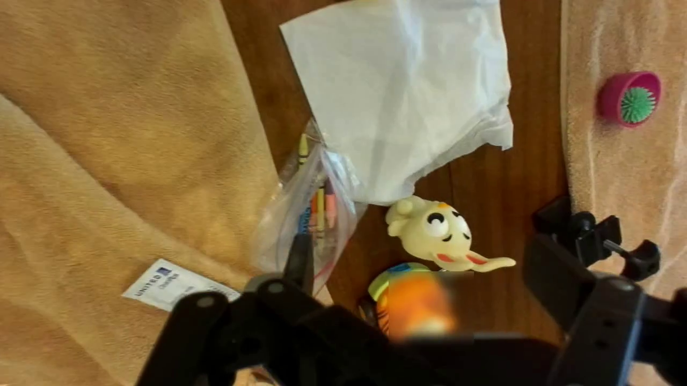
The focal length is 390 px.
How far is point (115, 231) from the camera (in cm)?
29.8
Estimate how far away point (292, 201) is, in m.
0.313
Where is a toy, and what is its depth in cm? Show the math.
Position in the image: (428, 224)
Opposite edges: (397, 201), (478, 271)
Size in the image = sqrt((478 - 397)^2 + (271 - 201)^2) = 107 px
Real size: about 9.9 cm
Distance from the camera = focal length * real size / size in the image = 390 * 9.9 / 107 = 36.1 cm
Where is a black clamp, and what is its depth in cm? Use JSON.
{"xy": [590, 239], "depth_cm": 42.2}
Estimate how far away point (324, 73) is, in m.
0.336
